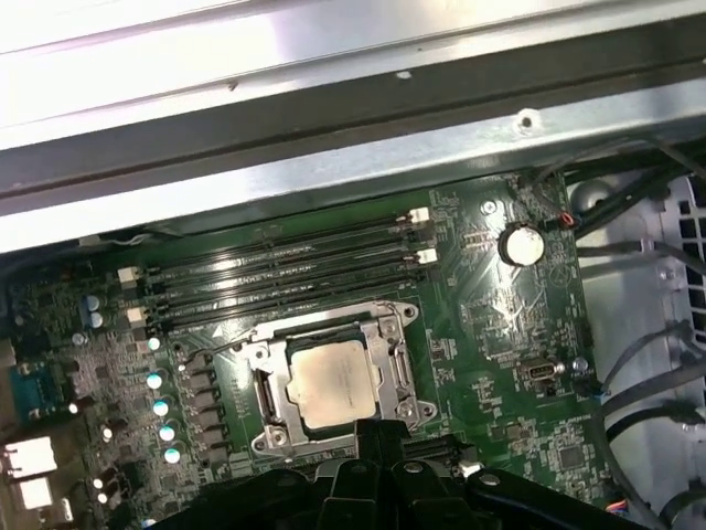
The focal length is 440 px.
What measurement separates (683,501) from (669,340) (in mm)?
88

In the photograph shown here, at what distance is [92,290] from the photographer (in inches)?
9.25

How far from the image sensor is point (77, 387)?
0.781ft

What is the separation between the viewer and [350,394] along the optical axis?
234 millimetres

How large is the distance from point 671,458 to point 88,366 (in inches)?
13.60

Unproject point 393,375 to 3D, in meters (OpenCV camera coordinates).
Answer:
(0.023, 0.056, 0.235)

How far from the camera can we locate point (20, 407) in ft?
0.742

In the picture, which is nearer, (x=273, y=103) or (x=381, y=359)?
(x=273, y=103)

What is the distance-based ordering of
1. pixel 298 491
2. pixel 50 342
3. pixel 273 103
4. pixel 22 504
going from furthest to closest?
pixel 50 342 > pixel 22 504 > pixel 298 491 > pixel 273 103

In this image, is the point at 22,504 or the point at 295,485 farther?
the point at 22,504

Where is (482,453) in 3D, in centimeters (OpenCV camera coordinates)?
(7.4, 10.3, 24.6)

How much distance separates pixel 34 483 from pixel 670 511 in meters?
0.333

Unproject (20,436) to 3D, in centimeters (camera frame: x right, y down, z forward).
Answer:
(-16.5, 8.2, 21.5)

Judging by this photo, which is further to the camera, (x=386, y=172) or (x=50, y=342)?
(x=50, y=342)

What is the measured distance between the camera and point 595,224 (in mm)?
248

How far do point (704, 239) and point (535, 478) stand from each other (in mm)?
161

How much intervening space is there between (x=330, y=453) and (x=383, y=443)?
0.394ft

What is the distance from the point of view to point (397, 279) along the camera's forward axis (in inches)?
9.22

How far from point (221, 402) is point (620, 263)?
9.60 inches

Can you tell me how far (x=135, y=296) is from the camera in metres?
0.218

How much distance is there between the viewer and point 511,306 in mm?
241

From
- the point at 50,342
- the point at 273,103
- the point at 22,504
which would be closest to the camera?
the point at 273,103

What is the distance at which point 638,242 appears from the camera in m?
0.254
